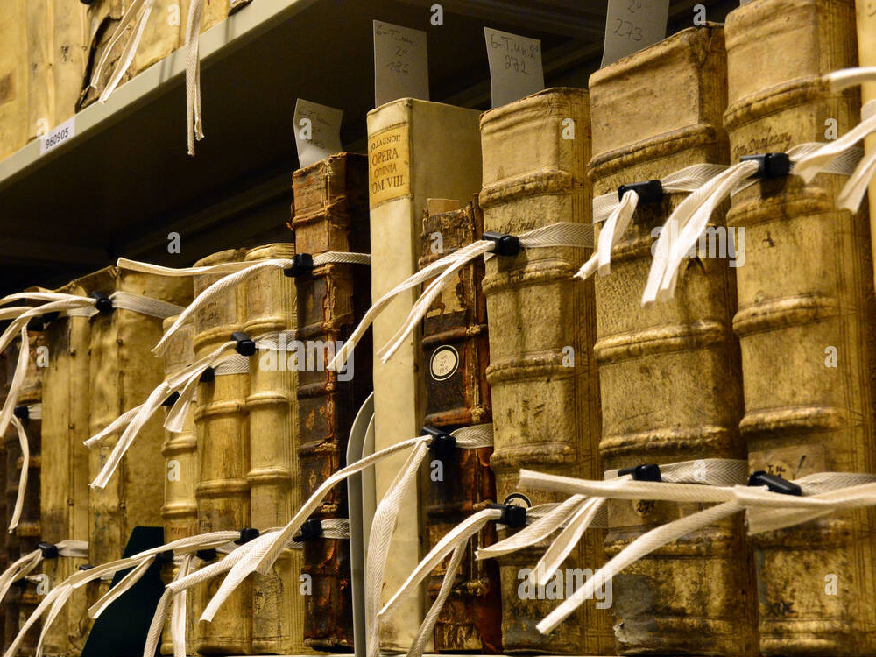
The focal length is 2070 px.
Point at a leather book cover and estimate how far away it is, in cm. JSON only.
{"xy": [670, 353], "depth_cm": 118.2}
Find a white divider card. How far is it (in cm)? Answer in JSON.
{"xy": [400, 64], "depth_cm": 147.2}
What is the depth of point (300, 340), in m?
1.477
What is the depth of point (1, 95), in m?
1.893
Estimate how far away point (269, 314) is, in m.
1.501
